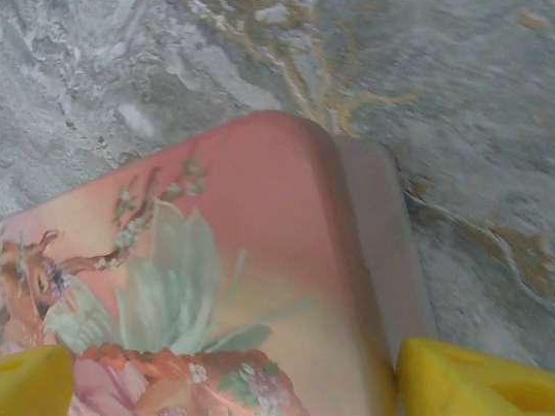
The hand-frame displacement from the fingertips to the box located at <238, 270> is 0.1 cm right, 1.4 cm up and 1.6 cm forward.
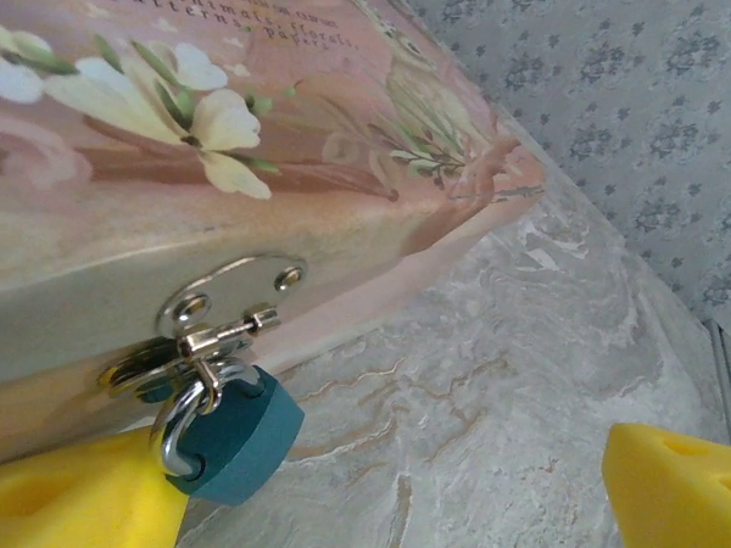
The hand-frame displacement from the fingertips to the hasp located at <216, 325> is 2.7 cm left, 3.3 cm up and 0.8 cm back.
